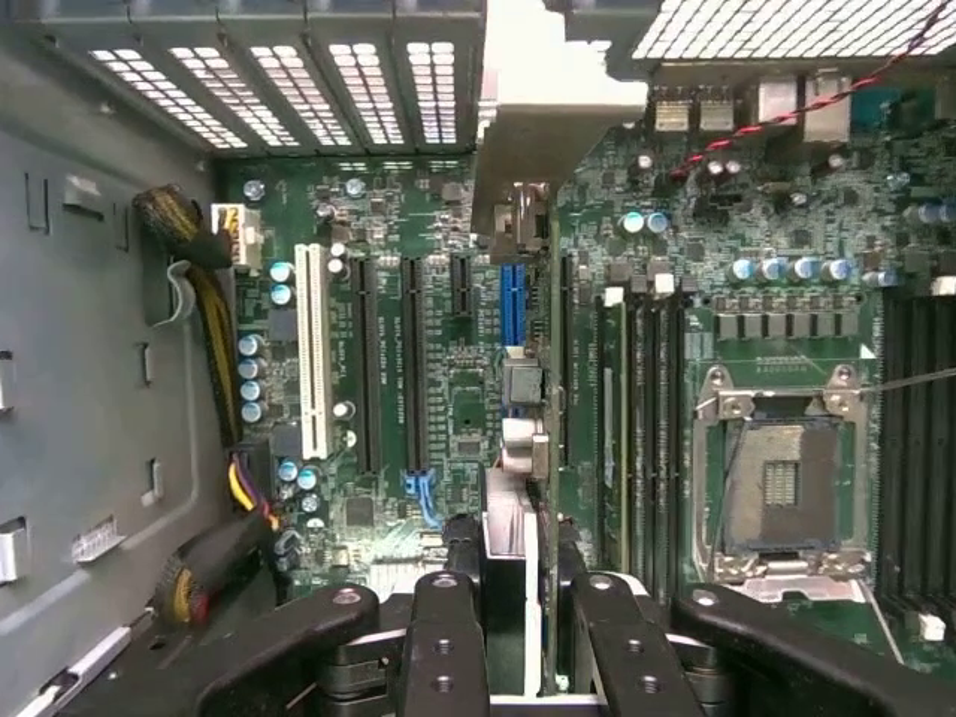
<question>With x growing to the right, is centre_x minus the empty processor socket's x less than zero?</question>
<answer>yes</answer>
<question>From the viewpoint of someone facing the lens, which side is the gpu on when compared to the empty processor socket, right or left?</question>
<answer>right</answer>
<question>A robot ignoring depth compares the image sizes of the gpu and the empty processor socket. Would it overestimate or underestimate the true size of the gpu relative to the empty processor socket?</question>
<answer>overestimate</answer>
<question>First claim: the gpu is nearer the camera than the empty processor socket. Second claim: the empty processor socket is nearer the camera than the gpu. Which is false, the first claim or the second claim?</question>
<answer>the second claim</answer>
